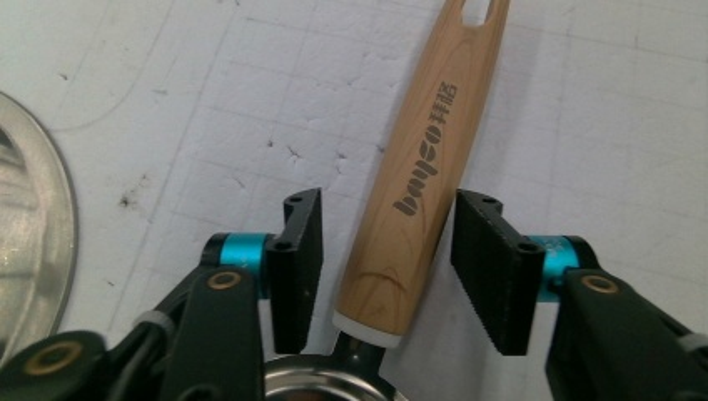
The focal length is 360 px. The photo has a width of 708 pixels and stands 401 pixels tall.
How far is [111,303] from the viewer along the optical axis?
0.378 ft

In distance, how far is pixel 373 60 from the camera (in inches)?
5.24

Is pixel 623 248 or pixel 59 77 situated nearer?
pixel 623 248

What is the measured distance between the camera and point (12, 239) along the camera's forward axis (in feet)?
0.391

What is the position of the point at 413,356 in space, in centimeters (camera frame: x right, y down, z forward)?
(1.8, 4.7, 10.8)

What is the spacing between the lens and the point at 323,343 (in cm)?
11.0

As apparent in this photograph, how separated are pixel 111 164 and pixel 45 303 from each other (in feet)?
0.159

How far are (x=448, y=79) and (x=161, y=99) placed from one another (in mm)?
102

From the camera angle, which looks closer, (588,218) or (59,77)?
(588,218)

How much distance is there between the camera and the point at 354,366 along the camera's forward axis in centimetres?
10.1

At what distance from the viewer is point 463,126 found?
0.103 metres

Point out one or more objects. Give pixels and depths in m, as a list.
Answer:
- white gridded mat [635, 126]: 0.123 m
- wooden handle [423, 179]: 0.099 m

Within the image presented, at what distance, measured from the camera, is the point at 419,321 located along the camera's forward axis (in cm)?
11.0

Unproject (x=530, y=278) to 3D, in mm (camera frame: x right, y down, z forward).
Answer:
(33, 15, 69)

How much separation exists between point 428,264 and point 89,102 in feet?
0.442

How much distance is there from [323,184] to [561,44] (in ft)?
0.333

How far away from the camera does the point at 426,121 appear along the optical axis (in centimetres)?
10.2

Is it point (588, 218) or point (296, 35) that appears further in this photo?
point (296, 35)
